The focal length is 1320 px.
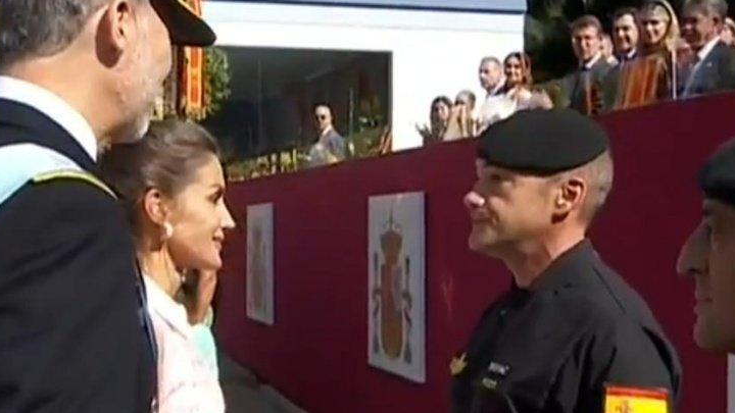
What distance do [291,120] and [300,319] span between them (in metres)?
11.9

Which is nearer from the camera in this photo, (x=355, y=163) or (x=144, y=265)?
(x=144, y=265)

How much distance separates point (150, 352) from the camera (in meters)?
1.74

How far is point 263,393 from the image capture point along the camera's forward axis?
12096mm

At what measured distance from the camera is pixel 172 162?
3040 mm

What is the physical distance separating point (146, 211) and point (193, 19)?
3.43 feet

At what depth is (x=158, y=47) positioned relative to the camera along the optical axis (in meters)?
1.90

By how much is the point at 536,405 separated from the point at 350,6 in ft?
53.4

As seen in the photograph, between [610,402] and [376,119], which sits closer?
[610,402]

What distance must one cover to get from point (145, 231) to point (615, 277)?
105 centimetres

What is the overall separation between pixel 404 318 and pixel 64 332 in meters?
6.33

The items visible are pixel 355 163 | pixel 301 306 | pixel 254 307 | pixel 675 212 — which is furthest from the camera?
pixel 254 307

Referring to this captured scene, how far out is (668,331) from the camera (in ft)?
16.0

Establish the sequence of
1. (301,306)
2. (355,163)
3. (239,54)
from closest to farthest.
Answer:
(355,163) < (301,306) < (239,54)

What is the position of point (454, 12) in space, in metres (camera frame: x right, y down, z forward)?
(1.24, -2.77, 18.73)

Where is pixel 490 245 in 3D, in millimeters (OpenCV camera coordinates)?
(283, 89, 3016)

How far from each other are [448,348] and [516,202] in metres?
4.30

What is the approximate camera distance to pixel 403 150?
8139mm

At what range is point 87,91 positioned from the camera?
6.00ft

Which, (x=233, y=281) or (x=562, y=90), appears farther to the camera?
(x=233, y=281)

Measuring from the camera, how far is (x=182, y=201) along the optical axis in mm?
3045

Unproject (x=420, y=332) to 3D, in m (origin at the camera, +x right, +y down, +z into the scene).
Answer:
(0.30, 0.73, 7.58)

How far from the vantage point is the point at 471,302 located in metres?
6.89
